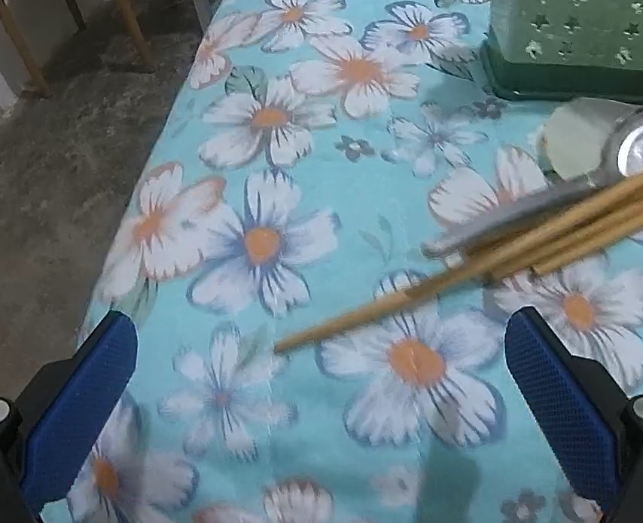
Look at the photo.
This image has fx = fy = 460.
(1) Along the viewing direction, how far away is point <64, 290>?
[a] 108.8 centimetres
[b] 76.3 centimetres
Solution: [b] 76.3 centimetres
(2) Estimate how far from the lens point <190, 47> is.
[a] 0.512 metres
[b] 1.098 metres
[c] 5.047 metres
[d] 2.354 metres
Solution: [b] 1.098 metres
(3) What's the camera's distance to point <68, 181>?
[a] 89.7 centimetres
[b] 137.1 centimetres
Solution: [a] 89.7 centimetres
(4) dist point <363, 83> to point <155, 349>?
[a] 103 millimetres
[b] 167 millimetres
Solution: [b] 167 millimetres
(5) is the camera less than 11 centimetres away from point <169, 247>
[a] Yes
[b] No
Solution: [b] No
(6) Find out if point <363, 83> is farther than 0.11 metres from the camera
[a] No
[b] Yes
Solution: [b] Yes
